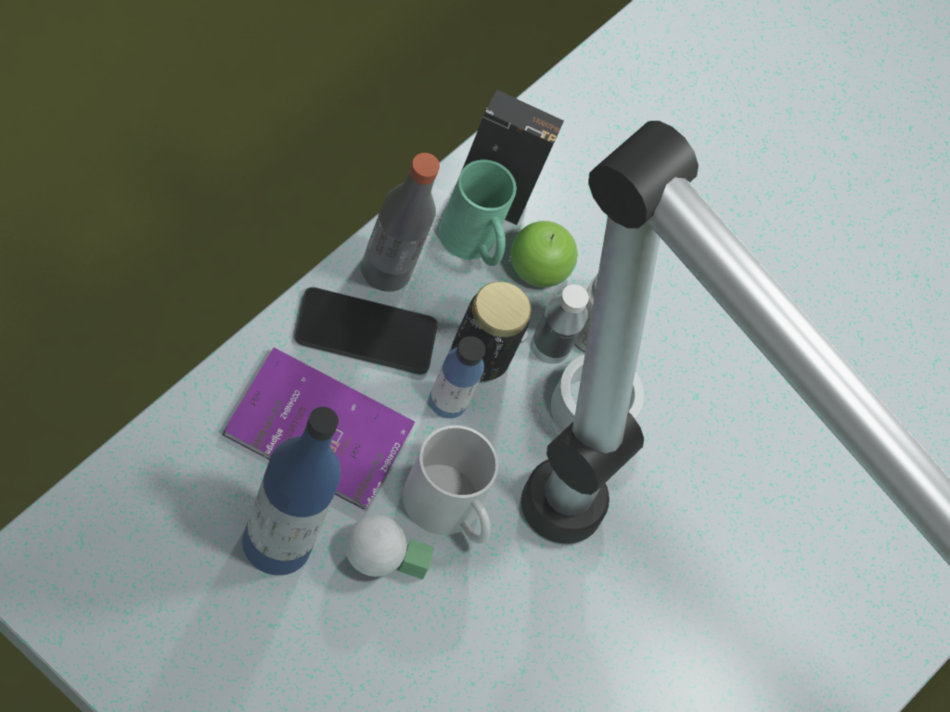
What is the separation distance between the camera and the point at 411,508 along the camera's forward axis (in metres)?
3.292

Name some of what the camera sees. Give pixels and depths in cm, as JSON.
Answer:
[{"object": "cube", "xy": [417, 559], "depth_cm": 325.3}, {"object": "jar", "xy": [496, 324], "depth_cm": 330.6}]

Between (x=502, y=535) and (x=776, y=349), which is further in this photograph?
(x=502, y=535)

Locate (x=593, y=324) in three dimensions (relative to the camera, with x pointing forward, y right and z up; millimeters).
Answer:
(3026, 119, 32)

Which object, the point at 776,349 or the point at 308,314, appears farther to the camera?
the point at 308,314

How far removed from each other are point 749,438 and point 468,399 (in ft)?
1.117

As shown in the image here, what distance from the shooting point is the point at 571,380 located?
3409mm

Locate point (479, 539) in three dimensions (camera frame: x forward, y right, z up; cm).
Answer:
(325.7, 0.5, -19.9)

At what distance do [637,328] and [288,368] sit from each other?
502mm

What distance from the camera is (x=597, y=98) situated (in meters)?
3.625

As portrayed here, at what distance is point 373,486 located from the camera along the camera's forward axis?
129.98 inches

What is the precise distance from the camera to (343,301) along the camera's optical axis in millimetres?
3407

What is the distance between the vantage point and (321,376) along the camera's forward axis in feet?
10.996

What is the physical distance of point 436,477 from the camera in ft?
10.930

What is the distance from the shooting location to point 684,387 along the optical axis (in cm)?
346.1

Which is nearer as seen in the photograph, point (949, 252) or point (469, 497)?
point (469, 497)

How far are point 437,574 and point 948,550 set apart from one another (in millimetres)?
672

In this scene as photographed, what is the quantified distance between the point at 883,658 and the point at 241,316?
1.394 metres
